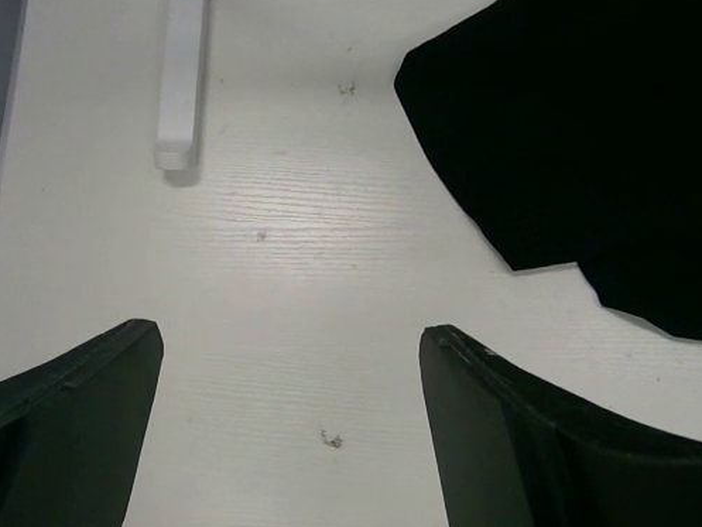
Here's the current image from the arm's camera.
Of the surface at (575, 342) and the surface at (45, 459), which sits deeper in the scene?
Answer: surface at (575, 342)
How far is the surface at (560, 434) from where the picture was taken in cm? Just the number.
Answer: 7.5
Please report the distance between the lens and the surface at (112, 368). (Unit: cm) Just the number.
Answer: 11.0
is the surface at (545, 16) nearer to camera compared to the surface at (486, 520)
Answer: Nope.
